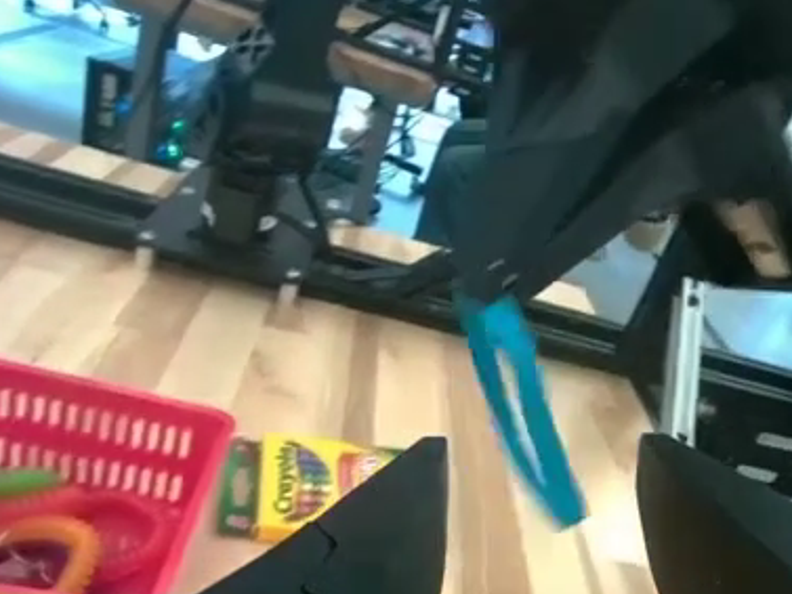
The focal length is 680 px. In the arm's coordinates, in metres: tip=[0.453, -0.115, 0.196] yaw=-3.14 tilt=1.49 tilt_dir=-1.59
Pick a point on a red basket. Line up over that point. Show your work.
Red basket: pixel (5, 429)
Going straight down, the gripper lands: below the image
Offset right in the image ~ -0.184 m
Offset up in the image ~ 0.164 m
Image right, in the arm's axes = (cos(yaw), sin(yaw)) = (cos(-3.14), sin(-3.14)) = (-1.000, -0.002)
Image up, in the arm's axes = (-sin(yaw), cos(yaw)) = (0.002, -1.000)
Move = offset right * image right + offset up * image up = -0.184 * (-1.000, -0.002) + 0.164 * (0.002, -1.000) = (0.184, -0.164) m
Target = tip + move = (0.453, -0.115) + (0.184, -0.164) = (0.637, -0.279) m
Length of the move = sqrt(0.184**2 + (-0.164)**2) = 0.246 m
Lined up to begin with (within 0.02 m)? 0.246 >= 0.02, so no
